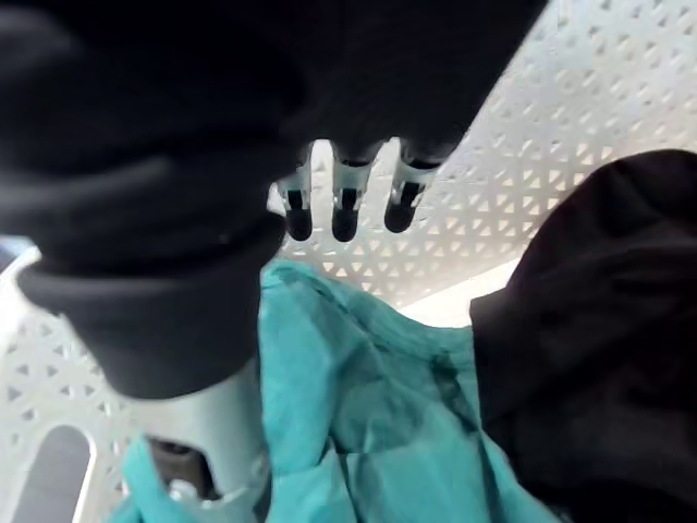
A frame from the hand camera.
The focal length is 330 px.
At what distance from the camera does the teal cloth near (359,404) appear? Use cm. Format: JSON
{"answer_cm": 14.6}
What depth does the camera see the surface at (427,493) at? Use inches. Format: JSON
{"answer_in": 4.8}
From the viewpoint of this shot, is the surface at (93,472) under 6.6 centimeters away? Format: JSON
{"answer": false}
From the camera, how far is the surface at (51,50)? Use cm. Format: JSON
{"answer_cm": 3.3}
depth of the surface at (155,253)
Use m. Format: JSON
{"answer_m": 0.050}
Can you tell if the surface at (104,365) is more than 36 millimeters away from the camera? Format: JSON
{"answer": true}
